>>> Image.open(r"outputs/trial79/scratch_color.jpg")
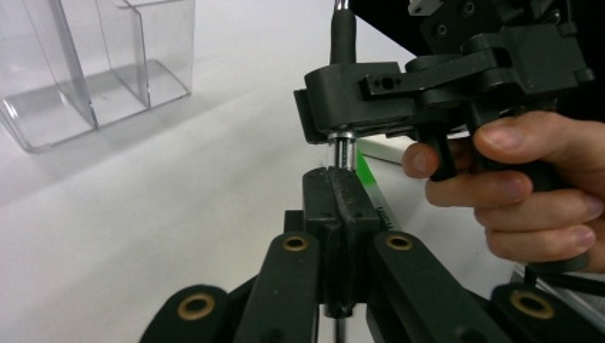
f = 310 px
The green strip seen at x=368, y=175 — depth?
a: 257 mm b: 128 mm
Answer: a: 257 mm
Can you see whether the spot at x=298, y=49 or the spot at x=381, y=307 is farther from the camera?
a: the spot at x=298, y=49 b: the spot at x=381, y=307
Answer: a: the spot at x=298, y=49
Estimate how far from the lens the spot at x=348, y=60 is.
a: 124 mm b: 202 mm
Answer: a: 124 mm
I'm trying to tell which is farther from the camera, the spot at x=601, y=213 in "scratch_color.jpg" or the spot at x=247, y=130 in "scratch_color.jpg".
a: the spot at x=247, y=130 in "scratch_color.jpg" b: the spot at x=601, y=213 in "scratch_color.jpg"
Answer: a: the spot at x=247, y=130 in "scratch_color.jpg"
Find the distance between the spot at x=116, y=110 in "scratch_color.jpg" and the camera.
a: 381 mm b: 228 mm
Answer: b: 228 mm
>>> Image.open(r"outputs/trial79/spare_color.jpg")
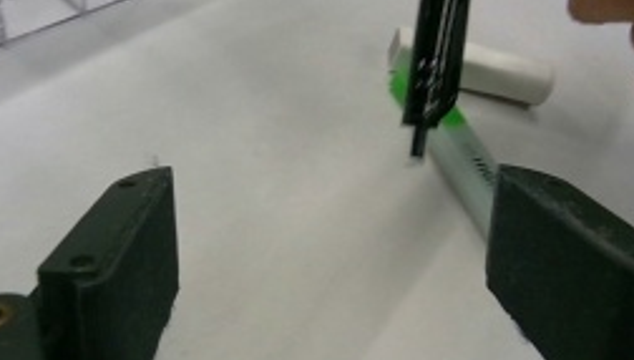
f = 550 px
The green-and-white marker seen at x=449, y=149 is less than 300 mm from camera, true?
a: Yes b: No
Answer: a: Yes
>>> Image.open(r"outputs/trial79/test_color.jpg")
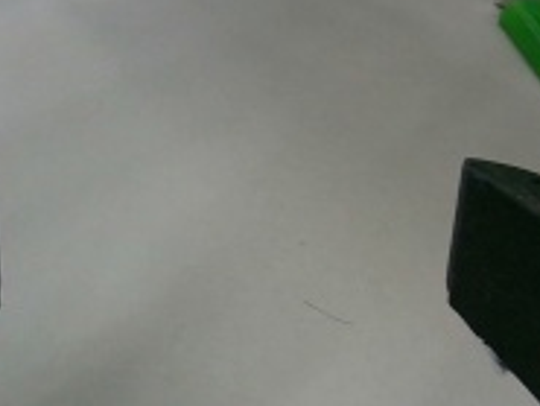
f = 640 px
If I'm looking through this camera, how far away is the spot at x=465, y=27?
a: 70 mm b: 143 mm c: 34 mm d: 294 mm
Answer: d: 294 mm
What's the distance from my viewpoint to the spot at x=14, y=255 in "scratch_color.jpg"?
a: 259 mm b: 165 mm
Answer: b: 165 mm
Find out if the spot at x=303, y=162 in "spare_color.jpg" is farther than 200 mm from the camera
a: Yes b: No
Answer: a: Yes
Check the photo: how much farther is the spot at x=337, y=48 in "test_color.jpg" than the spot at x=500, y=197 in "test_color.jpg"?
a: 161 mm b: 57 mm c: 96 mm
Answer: a: 161 mm
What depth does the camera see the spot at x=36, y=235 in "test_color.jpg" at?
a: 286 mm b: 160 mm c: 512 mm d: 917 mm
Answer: b: 160 mm
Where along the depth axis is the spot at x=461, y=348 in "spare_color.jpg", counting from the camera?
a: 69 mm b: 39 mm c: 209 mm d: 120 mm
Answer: c: 209 mm
